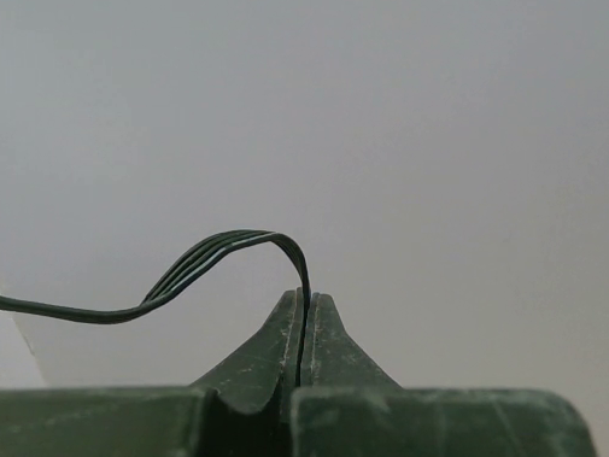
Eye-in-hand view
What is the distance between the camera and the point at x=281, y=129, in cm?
42.6

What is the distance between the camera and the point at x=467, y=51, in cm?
39.3

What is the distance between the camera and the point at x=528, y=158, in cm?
40.8

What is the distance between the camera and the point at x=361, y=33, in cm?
39.9

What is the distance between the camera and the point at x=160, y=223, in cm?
45.9

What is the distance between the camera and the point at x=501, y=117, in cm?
40.2

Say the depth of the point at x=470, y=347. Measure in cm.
45.8

